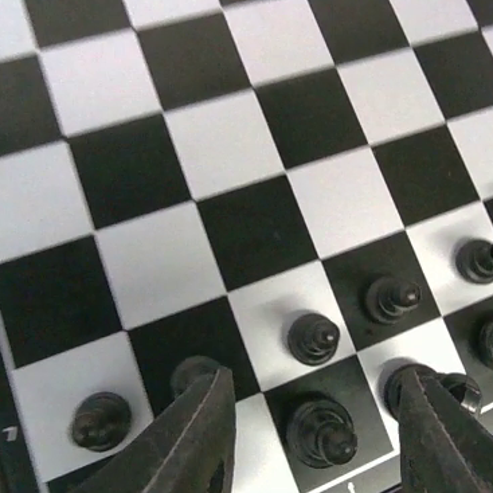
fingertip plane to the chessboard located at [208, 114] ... 0.102 m
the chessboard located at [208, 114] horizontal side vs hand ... left
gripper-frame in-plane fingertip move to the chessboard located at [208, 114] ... left: 0.038 m; up: 0.027 m
